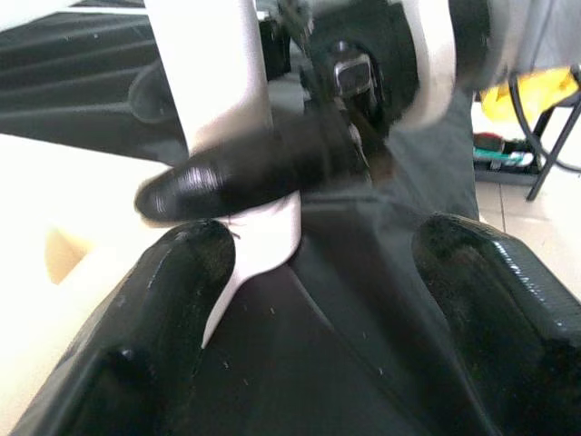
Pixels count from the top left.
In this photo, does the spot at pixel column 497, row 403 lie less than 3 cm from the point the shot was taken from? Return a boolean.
false
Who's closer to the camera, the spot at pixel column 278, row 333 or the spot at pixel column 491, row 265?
The spot at pixel column 278, row 333 and the spot at pixel column 491, row 265 differ in depth, and the closer of them is the spot at pixel column 491, row 265.
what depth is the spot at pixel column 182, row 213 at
The distance between the lens and the spot at pixel column 182, row 213 is 10.5 cm.
